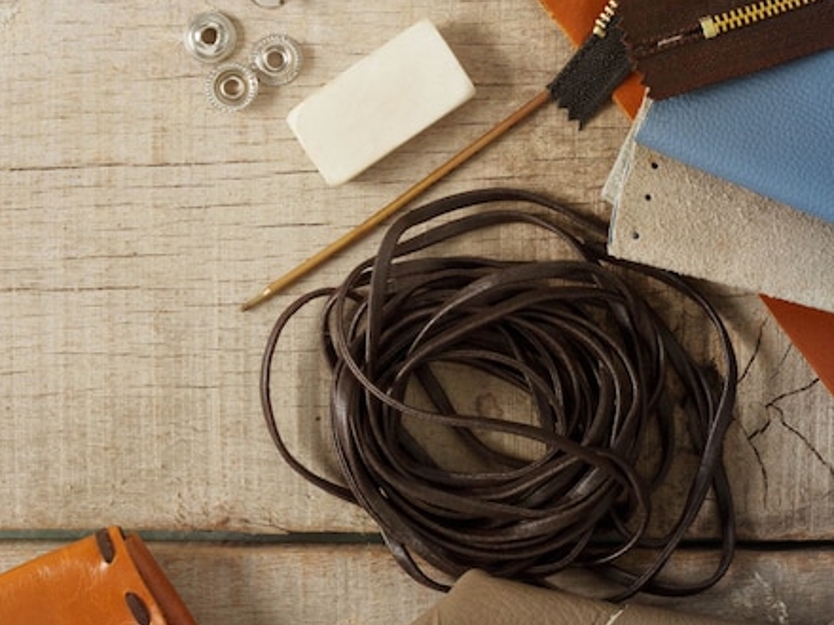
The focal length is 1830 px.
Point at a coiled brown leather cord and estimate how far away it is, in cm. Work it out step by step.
Location: (562, 379)
Edge pixels: (311, 292), (732, 516)
Size in the image = sqrt((732 - 311)**2 + (516 - 292)**2) = 477 px
Actual size ~ 12.6 cm
Distance from the camera = focal length * actual size / size in the image = 1830 * 12.6 / 477 = 48.3 cm
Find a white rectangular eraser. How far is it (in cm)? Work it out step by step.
Location: (380, 103)
Edge pixels: (308, 154), (453, 53)
Size in the image = sqrt((453 - 308)**2 + (154 - 53)**2) = 177 px
Actual size ~ 4.8 cm
Distance from the camera = focal length * actual size / size in the image = 1830 * 4.8 / 177 = 49.6 cm
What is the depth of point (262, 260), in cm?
50.1
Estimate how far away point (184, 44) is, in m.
0.499
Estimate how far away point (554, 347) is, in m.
0.482
